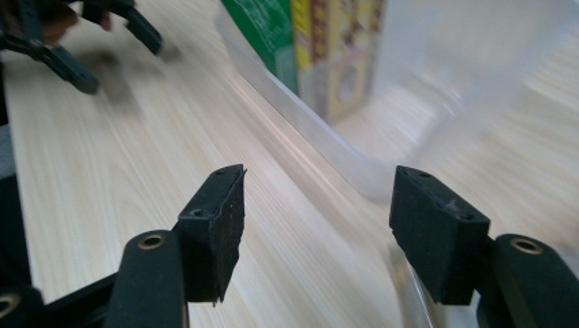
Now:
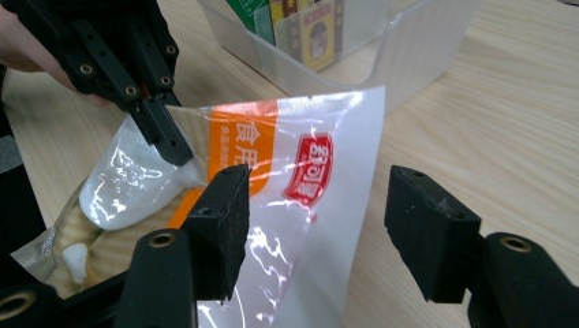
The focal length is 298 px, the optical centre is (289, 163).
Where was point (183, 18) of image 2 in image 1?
[202, 28]
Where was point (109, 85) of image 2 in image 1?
moved
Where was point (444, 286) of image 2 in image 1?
on the gripper
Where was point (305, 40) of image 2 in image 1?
[332, 87]
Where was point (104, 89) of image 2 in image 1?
moved
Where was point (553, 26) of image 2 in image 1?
out of view
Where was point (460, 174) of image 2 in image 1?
hidden
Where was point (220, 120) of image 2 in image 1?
moved
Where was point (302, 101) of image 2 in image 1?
moved
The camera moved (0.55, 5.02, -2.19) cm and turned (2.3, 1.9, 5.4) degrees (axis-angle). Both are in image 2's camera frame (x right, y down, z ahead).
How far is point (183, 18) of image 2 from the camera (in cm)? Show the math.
Match in image 1: (202, 28)
Lens distortion: small
With the camera's turn undone = (202, 28) rotated by (-2.3, -1.9, -5.4) degrees = (181, 50)
Parallax in y = 50 - 18 = 32 px
Pixels from centre = 50 - 163 = -113 px
Depth = (focal length * move down - pixels from centre * move ahead) / parallax = (298 * 5.02 - (-113) * (-2.19)) / 32 = (1495.96 - 247.47) / 32 = 1248.49 / 32 = 39.0 cm
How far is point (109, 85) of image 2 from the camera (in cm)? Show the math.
Match in image 1: it moved, so can't triangulate
Depth ≈ 16.4 cm
